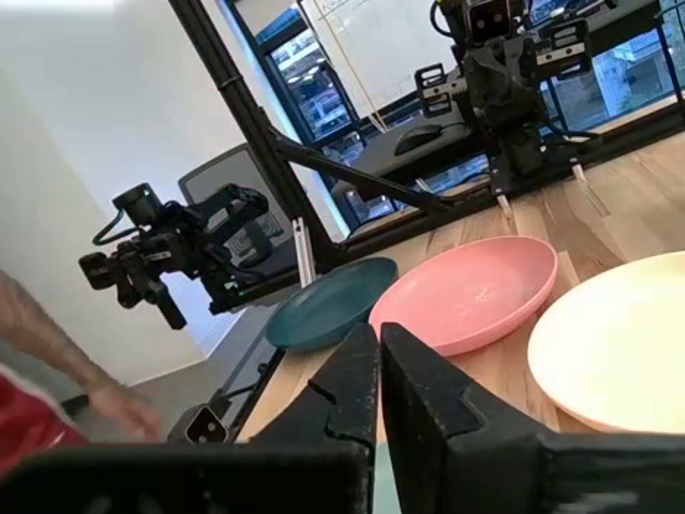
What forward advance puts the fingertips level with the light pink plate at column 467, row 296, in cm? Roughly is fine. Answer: approx. 38cm
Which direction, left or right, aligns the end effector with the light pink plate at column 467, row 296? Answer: right
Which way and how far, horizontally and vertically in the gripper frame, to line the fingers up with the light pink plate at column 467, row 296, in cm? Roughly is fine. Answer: 14cm to the right; 16cm down
